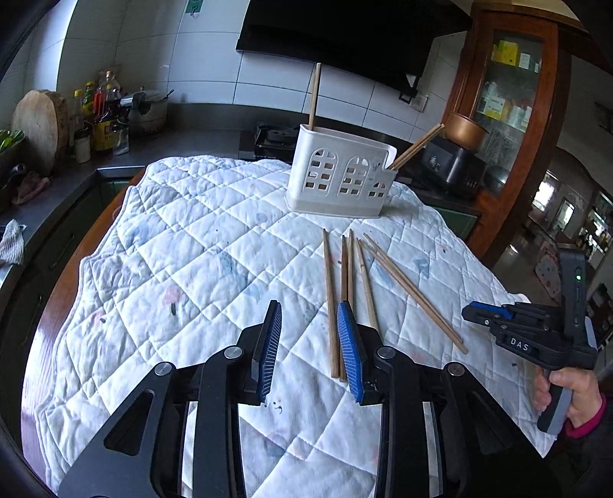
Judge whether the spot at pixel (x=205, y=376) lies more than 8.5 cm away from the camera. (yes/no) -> no
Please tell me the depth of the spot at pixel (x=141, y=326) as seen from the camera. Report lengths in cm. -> Roughly 17.6 cm.
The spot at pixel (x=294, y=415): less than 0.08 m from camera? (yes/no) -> no
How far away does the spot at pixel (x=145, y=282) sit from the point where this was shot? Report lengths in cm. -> Estimated at 21.7 cm.
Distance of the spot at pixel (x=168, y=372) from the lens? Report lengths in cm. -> Somewhere near 6.3 cm.
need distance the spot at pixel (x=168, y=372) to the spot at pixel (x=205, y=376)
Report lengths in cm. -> 1.5 cm
